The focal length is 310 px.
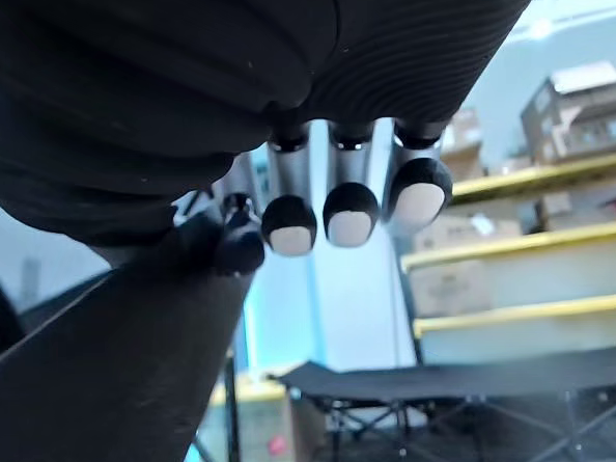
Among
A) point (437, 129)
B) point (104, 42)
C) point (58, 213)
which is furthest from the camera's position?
point (437, 129)

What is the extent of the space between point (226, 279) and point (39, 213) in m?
0.067

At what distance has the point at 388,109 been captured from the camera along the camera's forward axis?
73 mm

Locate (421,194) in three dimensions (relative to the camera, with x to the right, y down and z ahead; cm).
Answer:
(3.6, -1.1, 10.2)

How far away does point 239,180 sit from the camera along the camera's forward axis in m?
0.146

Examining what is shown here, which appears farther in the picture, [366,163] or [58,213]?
[366,163]

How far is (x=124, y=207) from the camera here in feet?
0.206

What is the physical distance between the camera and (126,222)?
8.5 centimetres

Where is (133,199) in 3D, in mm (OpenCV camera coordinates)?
(-35, -6, 62)

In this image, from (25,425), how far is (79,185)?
74 mm

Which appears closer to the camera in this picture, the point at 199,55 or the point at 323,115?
the point at 199,55

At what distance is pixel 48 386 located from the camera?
0.077 m

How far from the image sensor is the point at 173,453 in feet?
0.264

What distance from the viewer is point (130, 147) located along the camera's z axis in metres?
0.048

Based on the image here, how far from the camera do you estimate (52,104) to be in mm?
40

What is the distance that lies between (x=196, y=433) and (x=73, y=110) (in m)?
0.091

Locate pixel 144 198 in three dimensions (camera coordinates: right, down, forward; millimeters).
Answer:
(-35, -7, 67)

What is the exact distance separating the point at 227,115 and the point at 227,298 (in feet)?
0.264

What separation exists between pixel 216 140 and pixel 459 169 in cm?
110.5

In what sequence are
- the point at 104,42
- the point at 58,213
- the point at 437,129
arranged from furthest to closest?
1. the point at 437,129
2. the point at 58,213
3. the point at 104,42

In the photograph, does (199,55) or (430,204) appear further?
(430,204)

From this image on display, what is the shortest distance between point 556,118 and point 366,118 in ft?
3.722

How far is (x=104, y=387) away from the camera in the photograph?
0.079 metres
